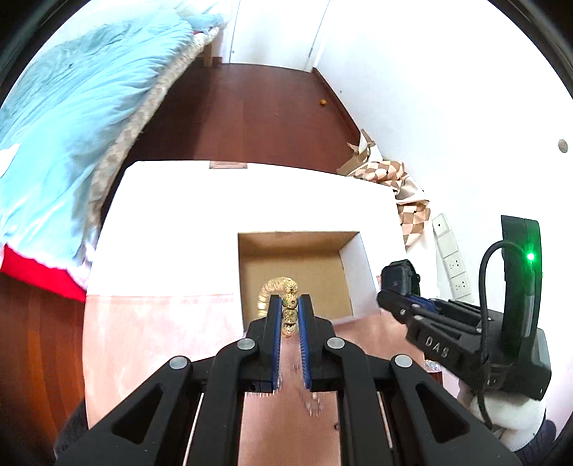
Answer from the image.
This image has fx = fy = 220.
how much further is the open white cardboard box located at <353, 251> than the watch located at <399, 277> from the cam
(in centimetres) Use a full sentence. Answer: The additional distance from the camera to the open white cardboard box located at <353, 251>, beyond the watch located at <399, 277>, is 12.8 centimetres.
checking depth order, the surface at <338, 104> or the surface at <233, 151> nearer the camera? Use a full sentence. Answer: Between the surface at <338, 104> and the surface at <233, 151>, the lens is nearest to the surface at <233, 151>.
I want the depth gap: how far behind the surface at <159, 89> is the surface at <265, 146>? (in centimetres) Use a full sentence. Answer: The front-to-back separation from the surface at <159, 89> back to the surface at <265, 146> is 58.8 centimetres.
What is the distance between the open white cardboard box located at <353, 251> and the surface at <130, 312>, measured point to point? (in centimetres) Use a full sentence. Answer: The direct distance between the open white cardboard box located at <353, 251> and the surface at <130, 312> works out to 34.2 centimetres.
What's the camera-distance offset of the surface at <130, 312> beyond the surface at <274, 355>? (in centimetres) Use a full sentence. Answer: From the camera, the surface at <130, 312> is more distant than the surface at <274, 355> by 16.8 centimetres.
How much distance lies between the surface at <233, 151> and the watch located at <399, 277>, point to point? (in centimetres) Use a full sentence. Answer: The Euclidean distance from the surface at <233, 151> to the watch located at <399, 277> measures 105.0 centimetres.
